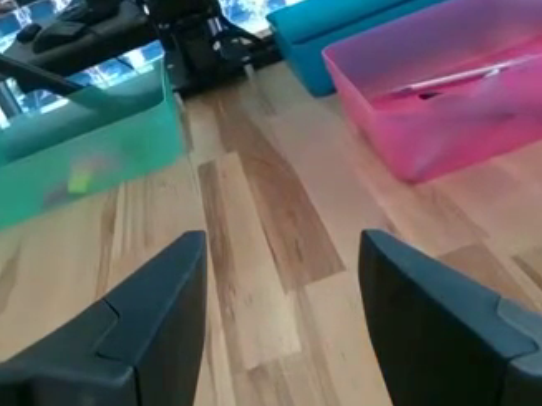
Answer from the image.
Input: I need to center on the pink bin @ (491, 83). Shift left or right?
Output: right
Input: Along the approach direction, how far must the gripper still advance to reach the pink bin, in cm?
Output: 26.8
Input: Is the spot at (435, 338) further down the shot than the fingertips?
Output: yes
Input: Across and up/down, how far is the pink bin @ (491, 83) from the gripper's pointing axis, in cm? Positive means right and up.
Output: 16.2, -2.4
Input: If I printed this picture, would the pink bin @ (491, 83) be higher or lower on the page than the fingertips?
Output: higher
